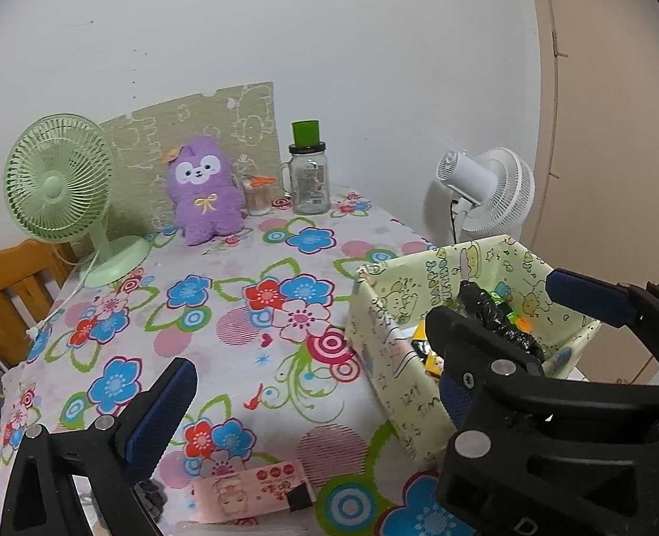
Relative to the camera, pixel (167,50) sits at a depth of 41.4 cm.
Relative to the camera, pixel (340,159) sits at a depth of 70.9 cm.
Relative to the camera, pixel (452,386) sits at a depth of 8.4 cm.
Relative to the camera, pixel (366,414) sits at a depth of 23.5 cm.
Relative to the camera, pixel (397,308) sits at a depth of 27.7 cm.
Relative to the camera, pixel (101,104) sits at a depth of 40.4 cm.
